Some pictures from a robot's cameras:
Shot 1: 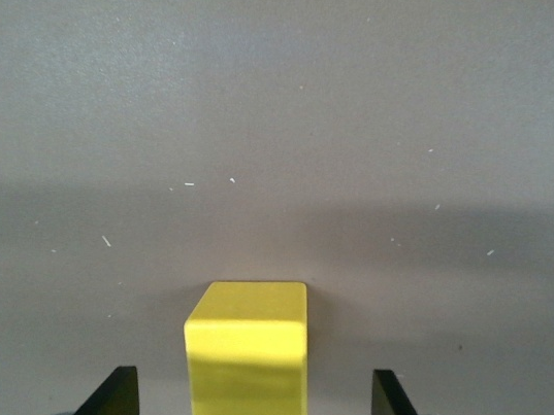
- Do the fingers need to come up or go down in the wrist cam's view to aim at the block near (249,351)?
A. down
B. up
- B
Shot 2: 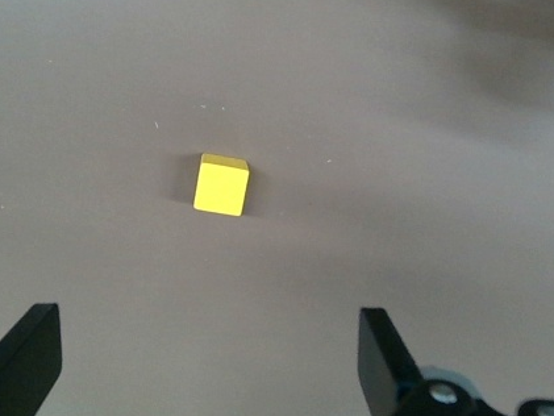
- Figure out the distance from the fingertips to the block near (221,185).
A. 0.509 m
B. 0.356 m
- B
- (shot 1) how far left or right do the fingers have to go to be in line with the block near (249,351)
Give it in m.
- 0.004 m left
